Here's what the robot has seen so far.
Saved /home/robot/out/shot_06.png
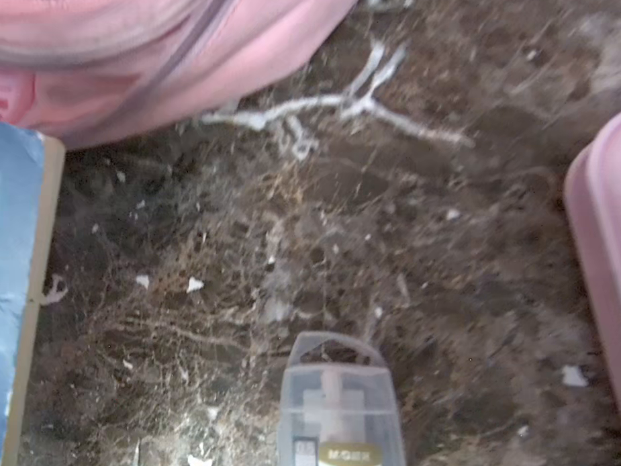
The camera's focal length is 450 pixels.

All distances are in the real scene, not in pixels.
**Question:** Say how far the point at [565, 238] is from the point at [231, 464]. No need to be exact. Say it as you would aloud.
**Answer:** Fifteen centimetres.

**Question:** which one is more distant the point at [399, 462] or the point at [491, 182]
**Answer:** The point at [491, 182].

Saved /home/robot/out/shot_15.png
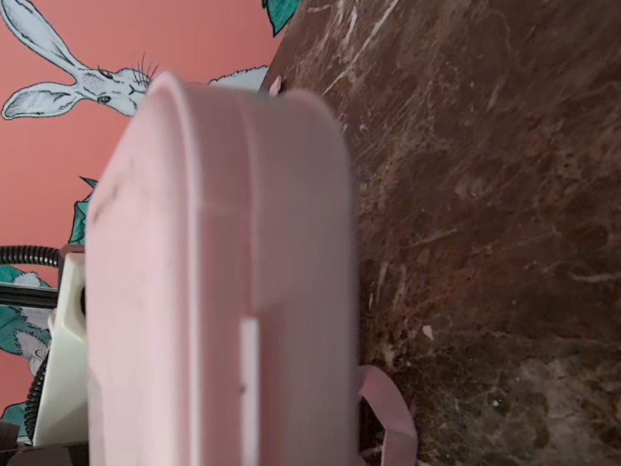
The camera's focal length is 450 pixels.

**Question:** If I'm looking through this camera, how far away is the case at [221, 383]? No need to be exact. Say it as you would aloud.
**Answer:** Five centimetres.

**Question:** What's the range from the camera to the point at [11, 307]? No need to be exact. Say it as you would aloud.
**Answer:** Eighty-three centimetres.

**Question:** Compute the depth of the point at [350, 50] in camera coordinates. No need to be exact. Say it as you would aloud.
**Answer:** Thirty-six centimetres.

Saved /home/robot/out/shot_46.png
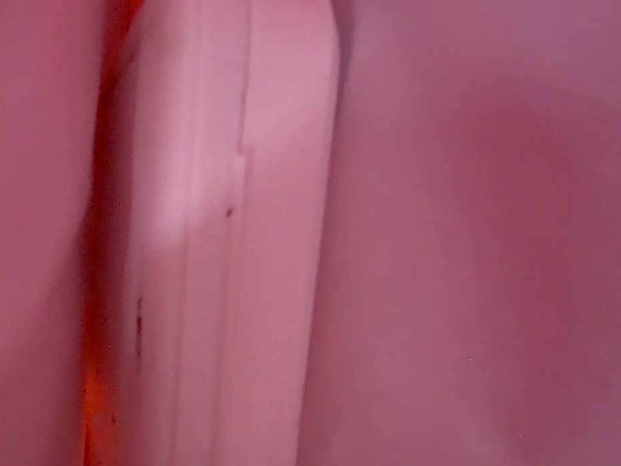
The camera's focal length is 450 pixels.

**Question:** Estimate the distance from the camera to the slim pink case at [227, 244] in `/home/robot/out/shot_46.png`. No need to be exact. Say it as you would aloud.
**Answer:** Seven centimetres.

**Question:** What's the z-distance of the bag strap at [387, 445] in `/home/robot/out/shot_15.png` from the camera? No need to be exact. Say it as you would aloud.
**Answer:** Twenty-two centimetres.

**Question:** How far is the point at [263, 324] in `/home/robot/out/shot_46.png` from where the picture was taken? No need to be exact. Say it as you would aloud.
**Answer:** Seven centimetres.

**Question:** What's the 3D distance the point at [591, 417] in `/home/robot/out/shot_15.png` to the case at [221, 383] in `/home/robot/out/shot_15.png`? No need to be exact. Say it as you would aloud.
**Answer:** Sixteen centimetres.

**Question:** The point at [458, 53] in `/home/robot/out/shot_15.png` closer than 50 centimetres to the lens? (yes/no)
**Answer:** Yes.

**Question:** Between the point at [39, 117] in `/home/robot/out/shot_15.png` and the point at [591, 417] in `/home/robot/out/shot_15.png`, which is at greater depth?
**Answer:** The point at [39, 117] in `/home/robot/out/shot_15.png`.

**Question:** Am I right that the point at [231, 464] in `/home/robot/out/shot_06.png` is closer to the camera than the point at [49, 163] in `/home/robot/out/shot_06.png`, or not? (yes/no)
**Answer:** No.

